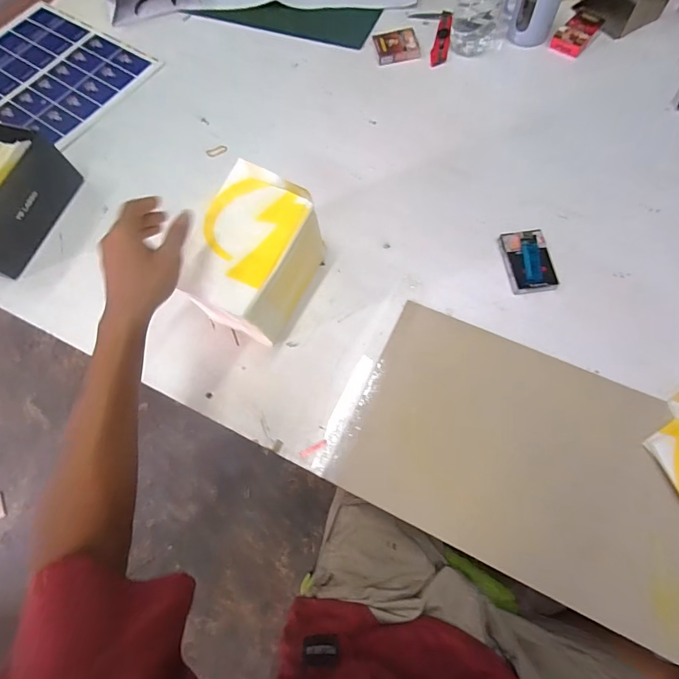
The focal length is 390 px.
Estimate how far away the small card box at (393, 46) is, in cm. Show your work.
Opposite edges: (375, 51), (418, 41)
Actual size ≈ 8.9 cm
Apparent size = √((418 - 375)² + (51 - 41)²) = 44 px
Depth = focal length · actual size / apparent size = 390 · 8.9 / 44 = 78.9 cm
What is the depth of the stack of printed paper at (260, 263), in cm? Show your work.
Opposite edges: (290, 182), (216, 322)
Actual size ≈ 22.5 cm
Apparent size = √((290 - 216)² + (322 - 182)²) = 158 px
Depth = focal length · actual size / apparent size = 390 · 22.5 / 158 = 55.5 cm
